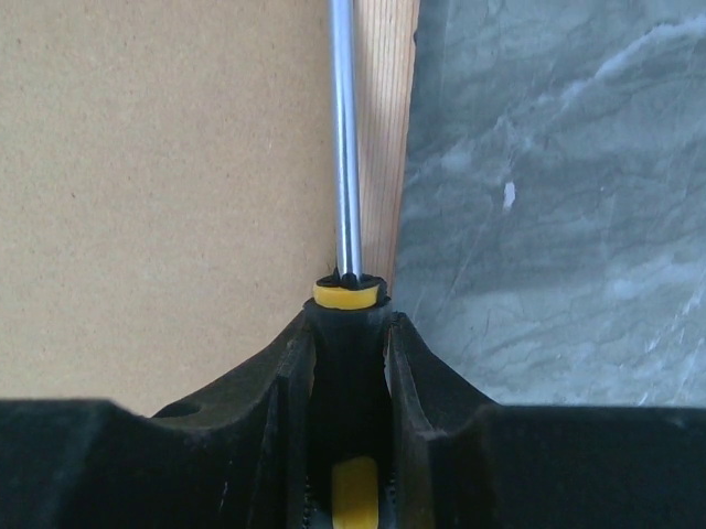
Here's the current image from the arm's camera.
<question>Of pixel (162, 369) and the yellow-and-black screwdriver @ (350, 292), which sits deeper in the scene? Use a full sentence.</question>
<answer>Comparing how far pixel (162, 369) and the yellow-and-black screwdriver @ (350, 292) are from the camera, the farther is pixel (162, 369).</answer>
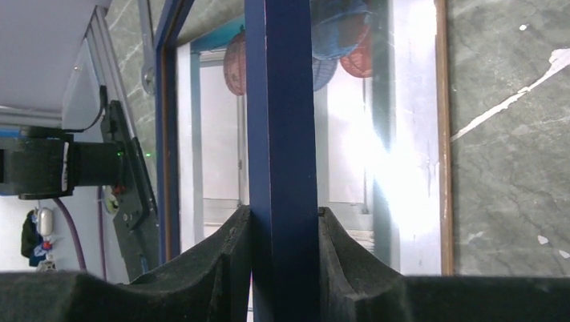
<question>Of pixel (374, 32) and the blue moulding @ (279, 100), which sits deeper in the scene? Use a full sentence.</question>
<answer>Comparing how far pixel (374, 32) and the blue moulding @ (279, 100) are from the camera, the farther is pixel (374, 32).</answer>
